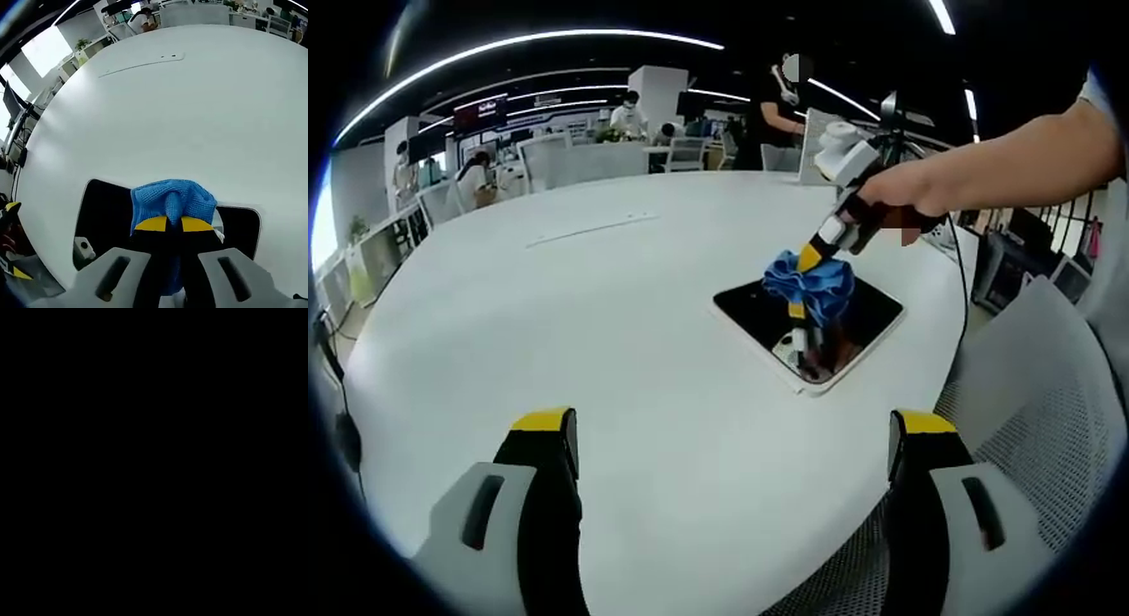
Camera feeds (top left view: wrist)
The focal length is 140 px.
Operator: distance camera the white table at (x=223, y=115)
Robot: Roughly 0.166 m.
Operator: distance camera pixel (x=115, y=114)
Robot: Roughly 0.244 m.
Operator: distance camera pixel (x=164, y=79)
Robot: Roughly 0.249 m.
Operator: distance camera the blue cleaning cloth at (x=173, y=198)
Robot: Roughly 0.105 m.
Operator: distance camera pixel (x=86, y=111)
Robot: Roughly 0.298 m.
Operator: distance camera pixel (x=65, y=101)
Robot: Roughly 0.424 m.
